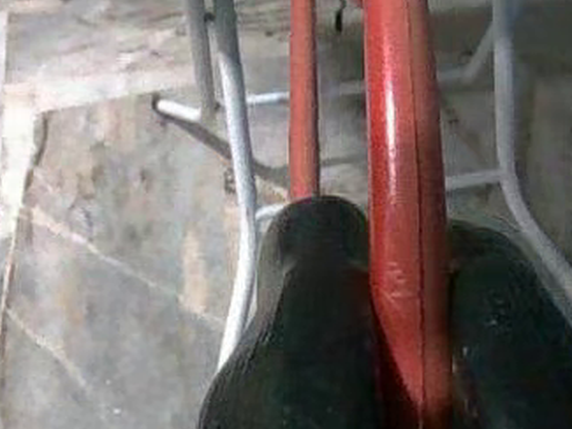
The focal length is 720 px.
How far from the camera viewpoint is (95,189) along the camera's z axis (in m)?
1.10

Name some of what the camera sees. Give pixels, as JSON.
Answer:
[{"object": "red hanger", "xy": [403, 132]}]

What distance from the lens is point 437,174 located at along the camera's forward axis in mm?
74

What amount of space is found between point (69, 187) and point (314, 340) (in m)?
1.10

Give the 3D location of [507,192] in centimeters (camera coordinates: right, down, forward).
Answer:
(28.2, -2.7, 88.7)

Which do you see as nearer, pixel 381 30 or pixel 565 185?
pixel 381 30

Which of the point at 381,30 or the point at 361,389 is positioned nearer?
the point at 361,389

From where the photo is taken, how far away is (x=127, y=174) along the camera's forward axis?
1.12 m

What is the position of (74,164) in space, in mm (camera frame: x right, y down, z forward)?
(-325, -78, 1140)

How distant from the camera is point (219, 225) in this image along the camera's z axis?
1044 millimetres

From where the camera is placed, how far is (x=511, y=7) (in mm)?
804

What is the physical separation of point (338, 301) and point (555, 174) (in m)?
1.08

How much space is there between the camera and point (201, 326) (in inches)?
36.84

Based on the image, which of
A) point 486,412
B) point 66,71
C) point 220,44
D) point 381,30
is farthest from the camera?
point 66,71

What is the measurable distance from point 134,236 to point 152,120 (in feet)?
0.80

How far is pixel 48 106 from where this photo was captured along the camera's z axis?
1.23 meters

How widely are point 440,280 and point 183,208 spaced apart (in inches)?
39.97

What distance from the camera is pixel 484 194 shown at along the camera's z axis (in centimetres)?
103.5
